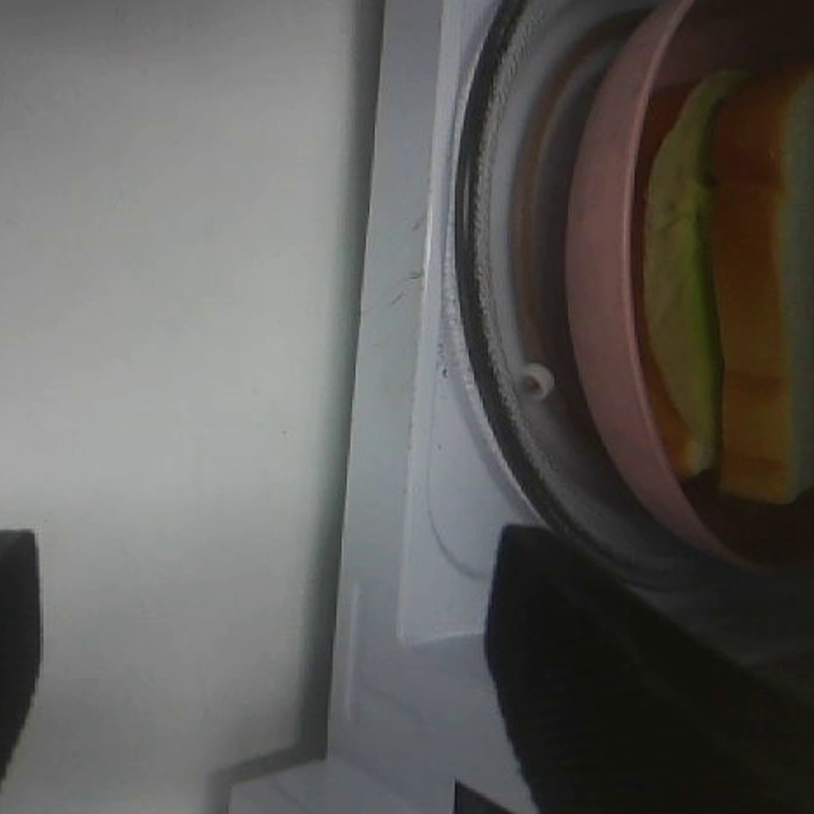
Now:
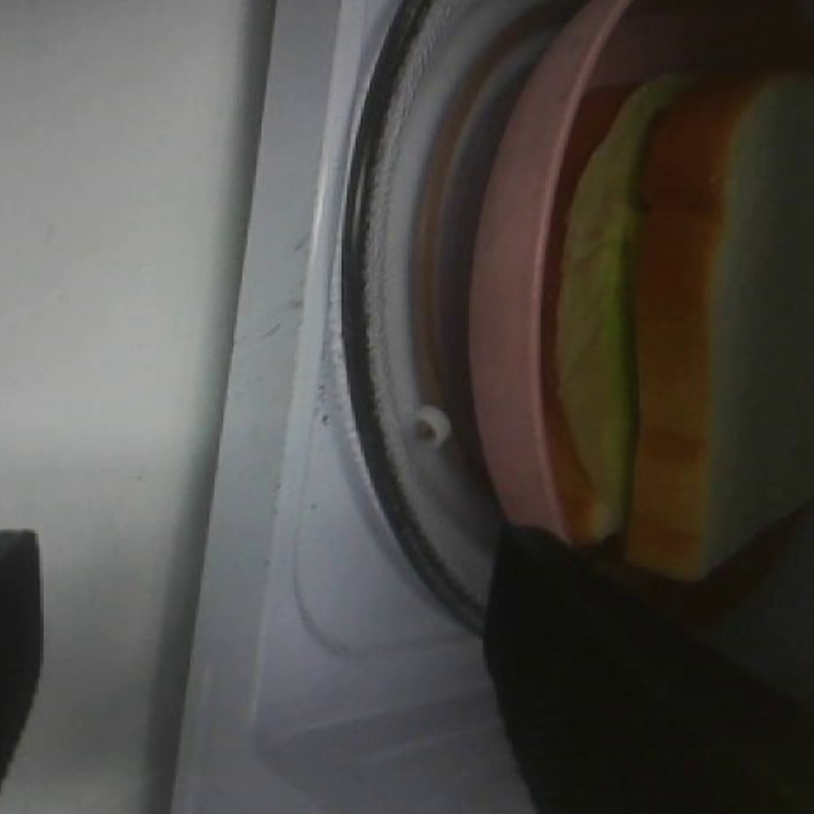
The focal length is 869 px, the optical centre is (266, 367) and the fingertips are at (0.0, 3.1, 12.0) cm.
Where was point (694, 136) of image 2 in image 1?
[753, 118]
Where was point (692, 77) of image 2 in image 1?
[746, 72]
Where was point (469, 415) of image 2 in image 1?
[571, 369]
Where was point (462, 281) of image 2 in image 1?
[556, 255]
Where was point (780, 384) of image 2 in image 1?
out of view
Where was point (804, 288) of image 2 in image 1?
out of view
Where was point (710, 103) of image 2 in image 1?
[765, 90]
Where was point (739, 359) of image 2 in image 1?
[810, 310]
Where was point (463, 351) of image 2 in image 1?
[561, 315]
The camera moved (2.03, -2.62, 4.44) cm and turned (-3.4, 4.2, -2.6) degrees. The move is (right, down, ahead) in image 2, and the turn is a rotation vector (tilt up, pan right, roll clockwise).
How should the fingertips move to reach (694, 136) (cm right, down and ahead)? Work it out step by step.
Same point in image 1: (753, 118)
Lens distortion: small
With the camera's turn undone = (753, 118) rotated by (3.4, -4.2, 2.6) degrees = (692, 92)
Disparity in y = 92 - 136 = -44 px
Pixels from centre = 92 - 367 = -275 px
Depth = (focal length * move down - pixels from centre * move ahead) / disparity = (869 * (-2.62) - (-275) * 4.44) / (-44) = (-2276.78 - (-1221)) / (-44) = -1055.78 / (-44) = 24.0 cm
Right of the camera: about 11.7 cm
Down from the camera: about -6.3 cm
Offset = (right, down, depth) - fingertips = (11.7, -6.3, 24.0) - (0.0, 3.1, 12.0) = (11.7, -9.4, 12.0) cm
Would the fingertips close on that exact spot? no
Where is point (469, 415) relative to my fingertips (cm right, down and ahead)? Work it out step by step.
Same point in image 1: (571, 369)
Lens distortion: small
With the camera's turn undone = (571, 369) rotated by (3.4, -4.2, 2.6) degrees = (502, 330)
Disparity in y = 330 - 415 = -85 px
Pixels from centre = 330 - 367 = -37 px
Depth = (focal length * move down - pixels from centre * move ahead) / disparity = (869 * (-2.62) - (-37) * 4.44) / (-85) = (-2276.78 - (-164.28)) / (-85) = -2112.5 / (-85) = 24.9 cm
Right of the camera = (x - centre x) * depth / focal length = (469 - 266) * 24.9 / 869 = 5.8 cm
Down from the camera = (y - centre y) * depth / focal length = (415 - 367) * 24.9 / 869 = 1.4 cm
Offset = (right, down, depth) - fingertips = (5.8, 1.4, 24.9) - (0.0, 3.1, 12.0) = (5.8, -1.7, 12.9) cm
Would the fingertips close on that exact spot? no
